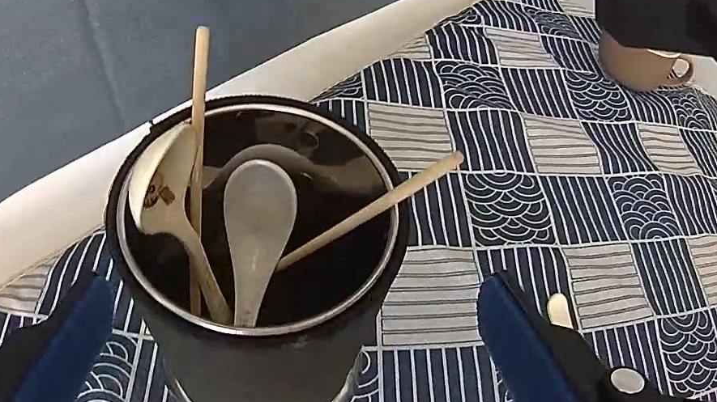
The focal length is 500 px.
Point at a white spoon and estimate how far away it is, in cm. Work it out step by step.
Location: (260, 201)
Edges: (260, 159), (260, 306)
Apparent size = 306 - 159 = 147 px
Real size ≈ 6.8 cm
Depth = focal length * real size / apparent size = 500 * 6.8 / 147 = 23.1 cm
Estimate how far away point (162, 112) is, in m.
0.405
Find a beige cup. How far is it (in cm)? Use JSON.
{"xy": [638, 69], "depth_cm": 44.7}
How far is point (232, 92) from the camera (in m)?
0.435
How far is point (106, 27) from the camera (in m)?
0.315
